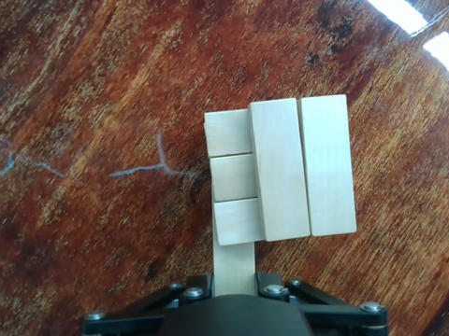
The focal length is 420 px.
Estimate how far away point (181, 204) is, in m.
0.33
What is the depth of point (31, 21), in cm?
31.7
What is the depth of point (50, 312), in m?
0.32
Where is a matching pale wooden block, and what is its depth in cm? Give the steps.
Pixel: (323, 110)
Opposite edges: (321, 96), (332, 234)
Size in pixels = √((332 - 321)² + (234 - 96)²) = 138 px
Physical size ≈ 7.5 cm
Depth = focal length × physical size / size in pixels = 420 × 7.5 / 138 = 22.8 cm
